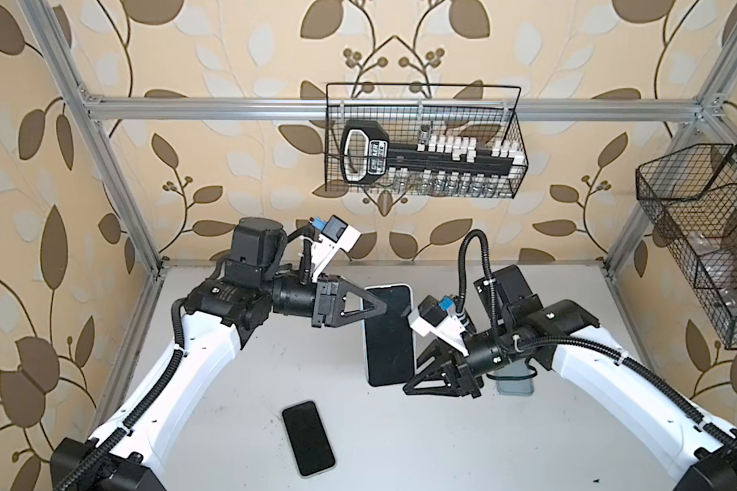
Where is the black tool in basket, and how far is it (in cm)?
(368, 153), 84.7 cm
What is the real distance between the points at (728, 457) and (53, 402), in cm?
101.0
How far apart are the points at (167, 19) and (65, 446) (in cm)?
74.4
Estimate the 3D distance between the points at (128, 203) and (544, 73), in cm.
91.9
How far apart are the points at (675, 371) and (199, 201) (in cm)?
112.4
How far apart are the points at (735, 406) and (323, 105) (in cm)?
93.7
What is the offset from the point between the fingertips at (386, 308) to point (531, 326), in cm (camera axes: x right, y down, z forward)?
16.8, 2.2, -8.7
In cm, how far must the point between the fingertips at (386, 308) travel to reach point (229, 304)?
21.8
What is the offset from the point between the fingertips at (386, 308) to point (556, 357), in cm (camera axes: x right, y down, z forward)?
19.3, 5.8, -10.1
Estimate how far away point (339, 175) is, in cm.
87.2
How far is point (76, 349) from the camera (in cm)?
94.9
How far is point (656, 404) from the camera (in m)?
0.487
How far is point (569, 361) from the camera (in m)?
0.553
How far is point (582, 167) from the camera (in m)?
1.044
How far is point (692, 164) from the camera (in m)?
0.953
